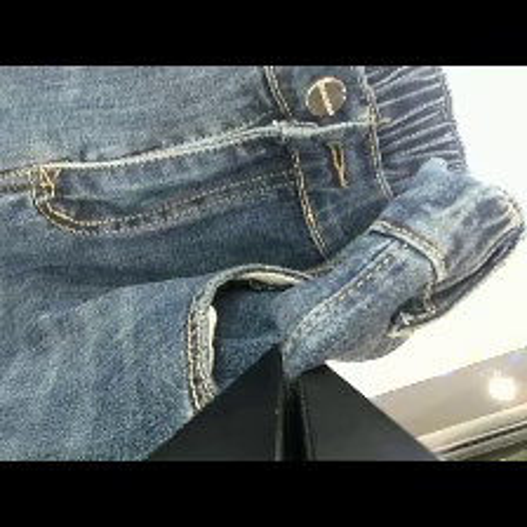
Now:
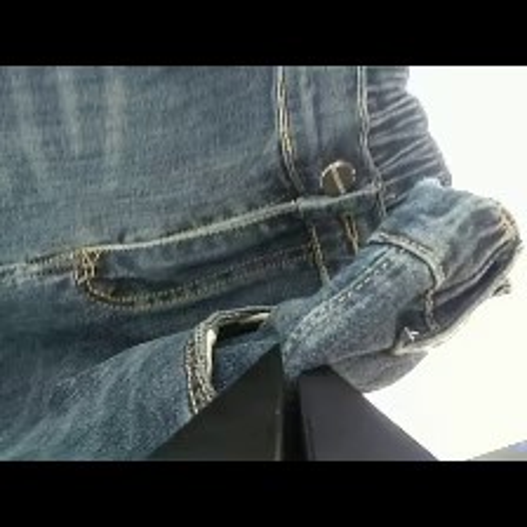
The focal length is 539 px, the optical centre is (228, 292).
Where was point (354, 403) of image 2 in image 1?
on the gripper
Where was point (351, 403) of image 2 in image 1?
on the gripper
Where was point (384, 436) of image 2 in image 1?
on the gripper
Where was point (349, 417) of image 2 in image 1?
on the gripper
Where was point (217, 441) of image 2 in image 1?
on the gripper
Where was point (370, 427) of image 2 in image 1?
on the gripper
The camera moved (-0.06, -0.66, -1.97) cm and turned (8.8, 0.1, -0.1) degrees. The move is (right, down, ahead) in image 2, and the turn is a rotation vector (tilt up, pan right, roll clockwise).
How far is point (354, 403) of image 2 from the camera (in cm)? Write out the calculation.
Same point in image 1: it moves with the camera, so can't triangulate
Depth ≈ 12.3 cm
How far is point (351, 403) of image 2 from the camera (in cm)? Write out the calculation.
Same point in image 1: it moves with the camera, so can't triangulate
Depth ≈ 12.3 cm
